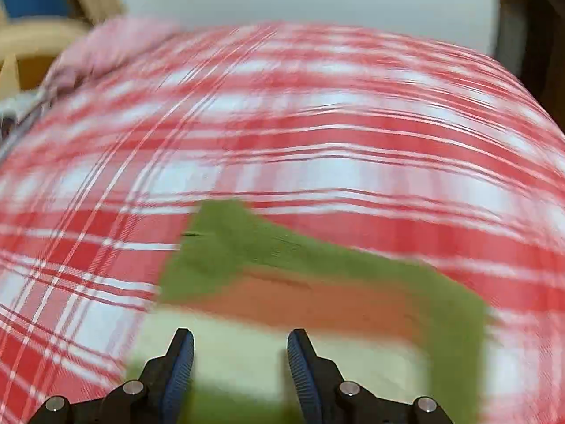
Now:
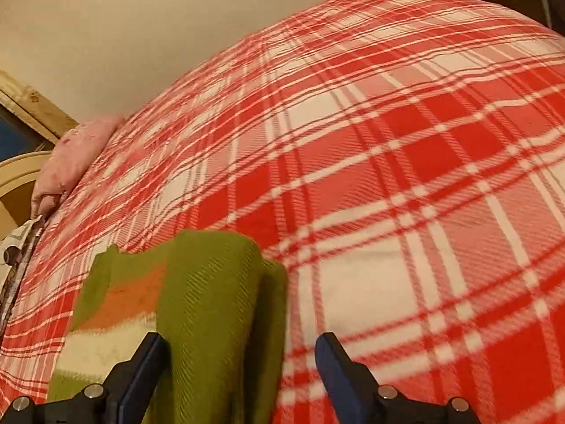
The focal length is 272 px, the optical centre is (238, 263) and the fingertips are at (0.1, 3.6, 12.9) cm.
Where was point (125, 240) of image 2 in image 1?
[237, 186]
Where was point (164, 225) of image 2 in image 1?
[336, 215]
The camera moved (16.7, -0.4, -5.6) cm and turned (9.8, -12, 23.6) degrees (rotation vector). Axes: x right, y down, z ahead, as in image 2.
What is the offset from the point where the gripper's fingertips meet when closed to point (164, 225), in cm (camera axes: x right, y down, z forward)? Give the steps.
In image 1: (336, 215)
Lens distortion: small
With the camera's turn undone = (336, 215) rotated by (-9.8, 12, -23.6) degrees = (380, 209)
Disparity in x = 380 - 164 = 216 px
Pixels from centre = 380 - 238 = 142 px
Depth = (focal length × move right - pixels from centre × move ahead) / disparity = (272 × 16.7 - 142 × (-5.6)) / 216 = (4542.4 - (-795.2)) / 216 = 5337.6 / 216 = 24.7 cm
Right of the camera ≈ -7.0 cm
Down from the camera ≈ -3.6 cm
From the fingertips = (right, down, depth) - fingertips = (-7.0, -3.6, 24.7) - (0.1, 3.6, 12.9) = (-7.1, -7.2, 11.8) cm
Between the fingers? no
